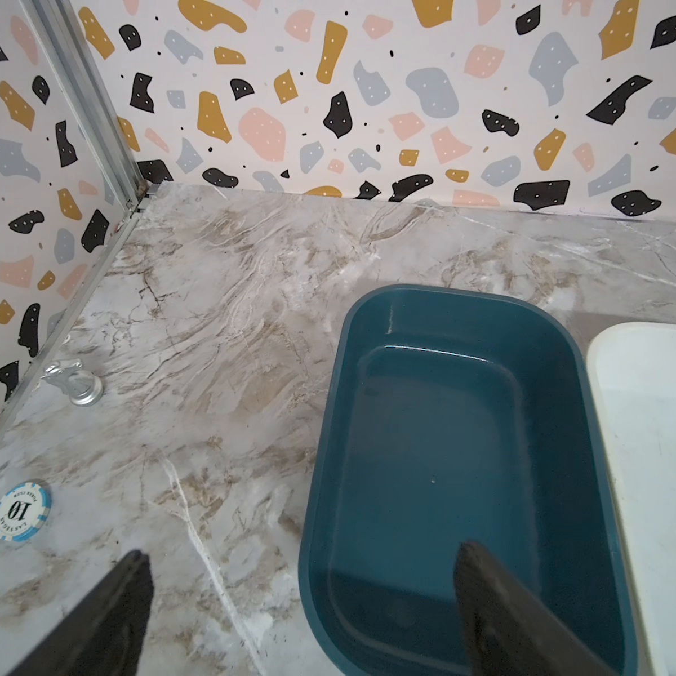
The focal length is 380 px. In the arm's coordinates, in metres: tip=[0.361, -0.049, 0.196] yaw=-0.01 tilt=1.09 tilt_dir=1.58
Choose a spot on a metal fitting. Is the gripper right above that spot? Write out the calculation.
Metal fitting: pixel (74, 383)
Going straight down, the gripper lands at: (308, 604)
Offset right in the picture ≈ -0.194 m
Offset up in the picture ≈ 0.152 m
Picture right, in the arm's axes = (cos(yaw), sin(yaw)) = (cos(-0.01), sin(-0.01)) = (1.000, -0.010)
Picture up, in the arm's axes = (-sin(yaw), cos(yaw)) = (0.010, 1.000)
Move = offset right * picture right + offset up * picture up = -0.194 * (1.000, -0.010) + 0.152 * (0.010, 1.000) = (-0.192, 0.154) m
Target = tip + move = (0.361, -0.049) + (-0.192, 0.154) = (0.169, 0.105) m
Distance to move = sqrt((-0.192)^2 + 0.154^2) = 0.246 m
Lined up (within 0.02 m)? 0.246 >= 0.02, so no
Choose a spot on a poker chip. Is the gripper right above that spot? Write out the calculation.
Poker chip: pixel (20, 510)
Going straight down, the gripper lands at: (308, 604)
Offset right in the picture ≈ -0.220 m
Offset up in the picture ≈ 0.063 m
Picture right, in the arm's axes = (cos(yaw), sin(yaw)) = (cos(-0.01), sin(-0.01)) = (1.000, -0.010)
Picture up, in the arm's axes = (-sin(yaw), cos(yaw)) = (0.010, 1.000)
Move = offset right * picture right + offset up * picture up = -0.220 * (1.000, -0.010) + 0.063 * (0.010, 1.000) = (-0.219, 0.065) m
Target = tip + move = (0.361, -0.049) + (-0.219, 0.065) = (0.142, 0.016) m
Distance to move = sqrt((-0.219)^2 + 0.065^2) = 0.228 m
Lined up (within 0.02 m)? 0.228 >= 0.02, so no
